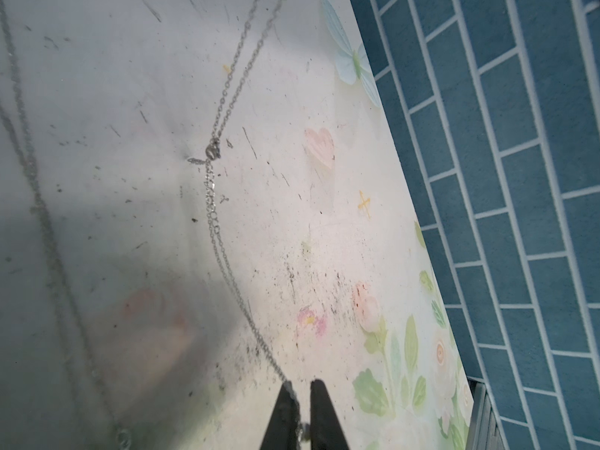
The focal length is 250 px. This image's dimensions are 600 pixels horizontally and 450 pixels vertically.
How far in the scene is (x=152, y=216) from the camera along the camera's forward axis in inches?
4.31

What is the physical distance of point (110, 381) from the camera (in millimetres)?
88

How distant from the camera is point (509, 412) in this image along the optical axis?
1.208 ft

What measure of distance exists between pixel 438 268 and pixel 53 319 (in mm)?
416

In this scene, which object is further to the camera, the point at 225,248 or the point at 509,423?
the point at 509,423

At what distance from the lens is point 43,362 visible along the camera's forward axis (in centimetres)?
7.8

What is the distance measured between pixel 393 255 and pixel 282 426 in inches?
8.46

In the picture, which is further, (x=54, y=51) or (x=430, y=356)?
(x=430, y=356)

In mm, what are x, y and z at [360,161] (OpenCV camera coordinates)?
(59, -56, 246)

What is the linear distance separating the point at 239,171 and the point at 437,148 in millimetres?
294

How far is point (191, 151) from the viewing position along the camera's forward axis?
5.04 inches

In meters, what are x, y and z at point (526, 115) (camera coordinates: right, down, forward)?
(0.242, -0.109, 0.274)

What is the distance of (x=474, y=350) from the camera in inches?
14.86

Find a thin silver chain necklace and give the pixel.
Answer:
[213,150]

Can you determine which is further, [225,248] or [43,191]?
[225,248]

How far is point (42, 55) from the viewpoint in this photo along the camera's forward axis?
0.096 meters

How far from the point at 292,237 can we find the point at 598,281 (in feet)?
1.162

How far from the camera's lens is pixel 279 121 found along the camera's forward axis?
17.6 cm
